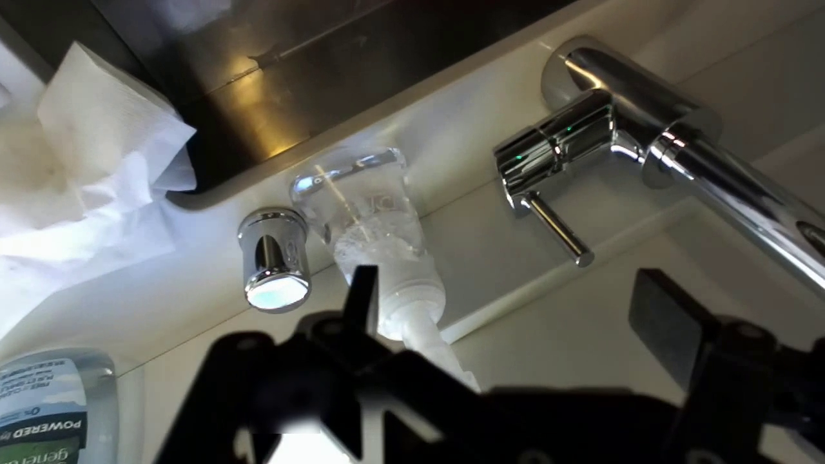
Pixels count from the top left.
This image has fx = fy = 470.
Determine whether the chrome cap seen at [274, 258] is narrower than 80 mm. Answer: yes
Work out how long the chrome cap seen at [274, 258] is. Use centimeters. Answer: 7.3 cm
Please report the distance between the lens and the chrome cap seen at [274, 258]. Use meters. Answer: 0.299 m
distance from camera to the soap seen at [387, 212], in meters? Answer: 0.277 m
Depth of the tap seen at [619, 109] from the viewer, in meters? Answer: 0.281 m
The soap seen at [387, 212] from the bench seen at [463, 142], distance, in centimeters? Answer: 10.4 cm
